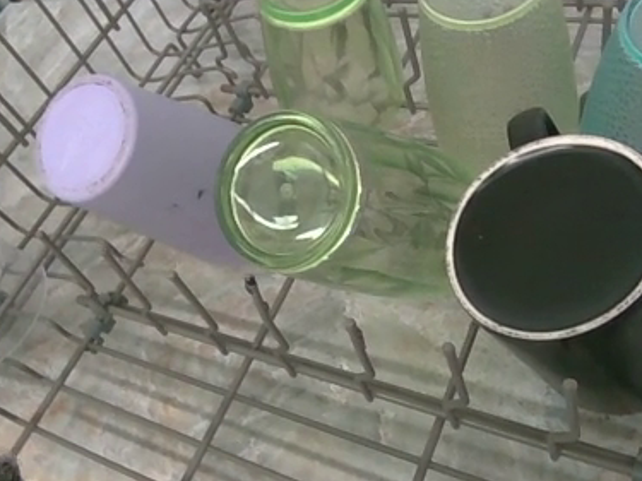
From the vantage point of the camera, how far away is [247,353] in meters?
0.358

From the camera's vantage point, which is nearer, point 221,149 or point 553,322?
point 553,322

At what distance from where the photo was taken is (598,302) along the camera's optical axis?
21.2 cm

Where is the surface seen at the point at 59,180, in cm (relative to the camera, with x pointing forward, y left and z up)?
(30.7, 11.9, 2.7)

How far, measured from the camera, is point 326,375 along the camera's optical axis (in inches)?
14.10

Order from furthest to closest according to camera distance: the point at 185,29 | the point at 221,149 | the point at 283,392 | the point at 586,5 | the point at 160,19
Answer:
the point at 160,19
the point at 185,29
the point at 586,5
the point at 283,392
the point at 221,149

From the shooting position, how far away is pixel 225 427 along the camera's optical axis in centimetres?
37.5

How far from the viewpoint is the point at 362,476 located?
0.334 m

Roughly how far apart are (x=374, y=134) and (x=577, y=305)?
102 mm

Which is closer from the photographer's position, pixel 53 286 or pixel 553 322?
pixel 553 322

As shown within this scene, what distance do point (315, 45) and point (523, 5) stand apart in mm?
126

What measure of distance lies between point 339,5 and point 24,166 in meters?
0.358

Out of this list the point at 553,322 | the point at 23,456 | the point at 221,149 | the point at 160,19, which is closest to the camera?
the point at 553,322

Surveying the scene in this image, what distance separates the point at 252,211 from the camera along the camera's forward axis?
0.839 feet

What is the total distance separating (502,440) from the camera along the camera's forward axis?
1.058 ft

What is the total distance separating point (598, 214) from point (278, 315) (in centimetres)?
22.5

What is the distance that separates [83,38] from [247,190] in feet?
1.712

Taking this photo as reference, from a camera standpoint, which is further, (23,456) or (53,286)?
(53,286)

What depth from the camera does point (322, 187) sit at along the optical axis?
0.247 m

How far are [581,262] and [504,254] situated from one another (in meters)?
0.028

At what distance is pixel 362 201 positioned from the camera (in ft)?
0.794

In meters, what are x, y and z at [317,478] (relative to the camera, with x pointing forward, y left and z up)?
(0.341, 0.002, -0.122)

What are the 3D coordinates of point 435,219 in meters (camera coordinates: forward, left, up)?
(0.290, -0.050, 0.009)
